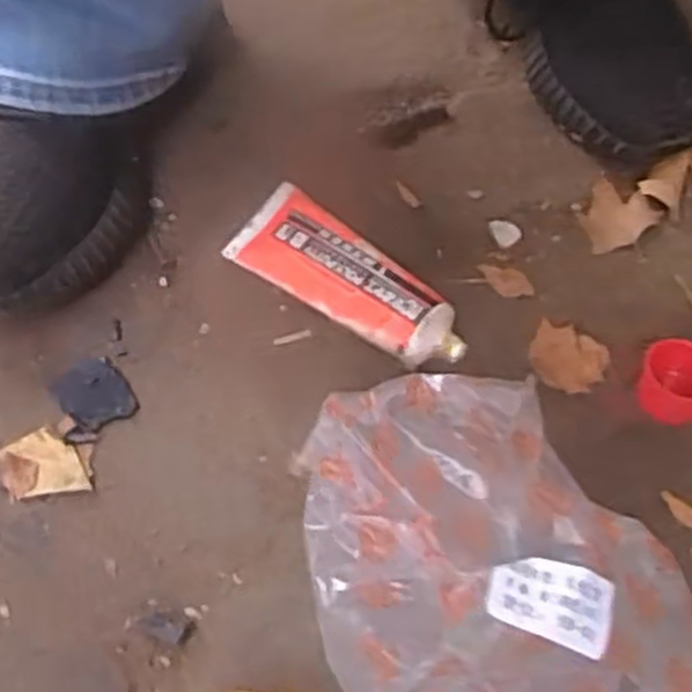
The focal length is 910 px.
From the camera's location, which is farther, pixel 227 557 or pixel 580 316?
pixel 580 316

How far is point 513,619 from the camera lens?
1.085 ft

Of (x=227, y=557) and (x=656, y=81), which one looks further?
(x=656, y=81)

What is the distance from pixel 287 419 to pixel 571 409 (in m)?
0.14

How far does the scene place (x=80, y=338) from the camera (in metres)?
0.47

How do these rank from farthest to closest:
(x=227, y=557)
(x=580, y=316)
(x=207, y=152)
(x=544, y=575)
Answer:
(x=207, y=152), (x=580, y=316), (x=227, y=557), (x=544, y=575)

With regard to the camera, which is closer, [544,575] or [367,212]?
[544,575]

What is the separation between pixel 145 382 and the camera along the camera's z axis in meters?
0.46

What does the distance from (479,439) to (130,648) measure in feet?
0.59

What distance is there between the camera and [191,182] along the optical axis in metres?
0.52

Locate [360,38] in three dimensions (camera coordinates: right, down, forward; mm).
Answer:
(10, -202, 595)

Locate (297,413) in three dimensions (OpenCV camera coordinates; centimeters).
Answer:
(-2.4, 3.3, 45.3)

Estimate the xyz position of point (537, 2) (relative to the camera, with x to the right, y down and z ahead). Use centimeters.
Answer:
(11.2, -20.1, 53.1)

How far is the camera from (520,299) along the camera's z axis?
488 mm

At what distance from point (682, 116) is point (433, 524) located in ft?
0.94

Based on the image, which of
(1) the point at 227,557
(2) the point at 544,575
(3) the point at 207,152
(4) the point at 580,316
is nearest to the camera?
(2) the point at 544,575

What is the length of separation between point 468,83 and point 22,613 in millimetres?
393

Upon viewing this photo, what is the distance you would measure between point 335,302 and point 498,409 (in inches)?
3.94

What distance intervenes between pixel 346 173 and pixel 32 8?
18.8 centimetres

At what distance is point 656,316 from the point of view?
0.48m

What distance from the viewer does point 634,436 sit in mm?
447

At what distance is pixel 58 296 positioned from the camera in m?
0.45

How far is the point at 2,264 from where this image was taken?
437 mm
